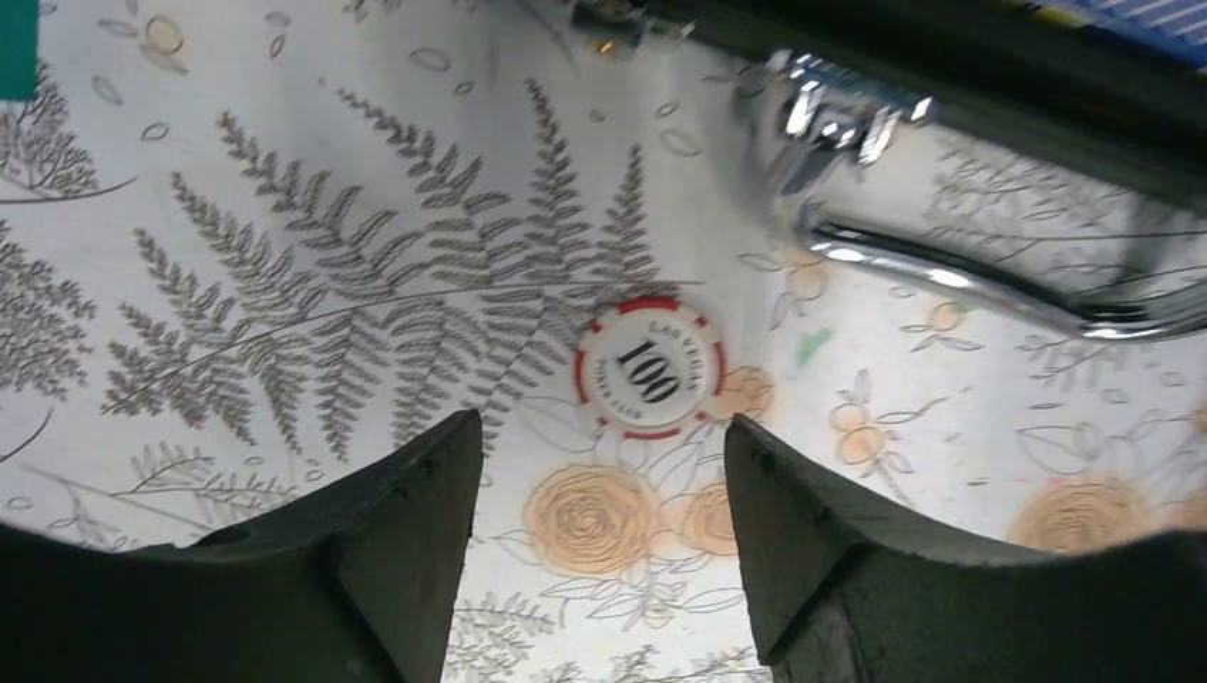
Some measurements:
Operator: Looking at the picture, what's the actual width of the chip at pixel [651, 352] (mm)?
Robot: That'd be about 39 millimetres.
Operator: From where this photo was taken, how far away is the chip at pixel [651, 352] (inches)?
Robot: 6.4 inches, roughly.
